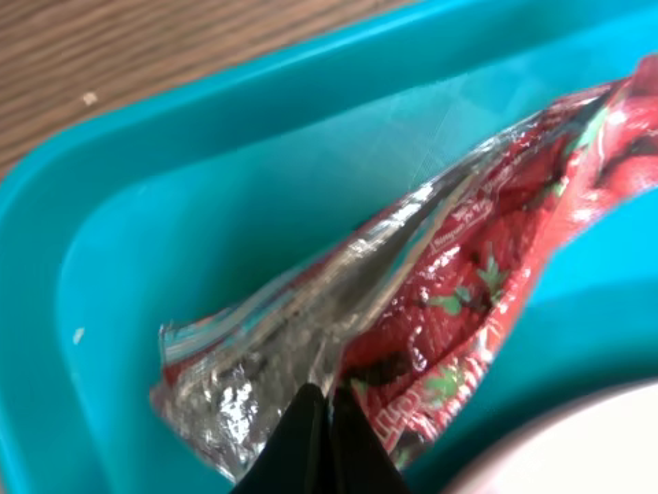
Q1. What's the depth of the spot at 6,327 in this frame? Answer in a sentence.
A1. The spot at 6,327 appears at a camera distance of 11.1 centimetres.

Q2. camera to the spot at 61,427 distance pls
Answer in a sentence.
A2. The distance between the lens and the spot at 61,427 is 11.7 centimetres.

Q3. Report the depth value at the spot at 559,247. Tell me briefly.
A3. The spot at 559,247 is at a depth of 10.1 centimetres.

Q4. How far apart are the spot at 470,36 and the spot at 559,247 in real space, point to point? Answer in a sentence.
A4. The spot at 470,36 and the spot at 559,247 are 5.3 centimetres apart.

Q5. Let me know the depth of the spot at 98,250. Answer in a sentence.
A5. The spot at 98,250 has a depth from the camera of 11.9 centimetres.

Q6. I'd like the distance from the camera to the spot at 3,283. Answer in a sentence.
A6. The spot at 3,283 lies at roughly 11.1 centimetres from the camera.

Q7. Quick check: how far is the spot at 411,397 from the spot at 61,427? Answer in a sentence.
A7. The segment joining the spot at 411,397 and the spot at 61,427 has a length of 9.2 centimetres.

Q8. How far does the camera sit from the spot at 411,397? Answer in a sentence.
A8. The range from the camera to the spot at 411,397 is 9.9 centimetres.

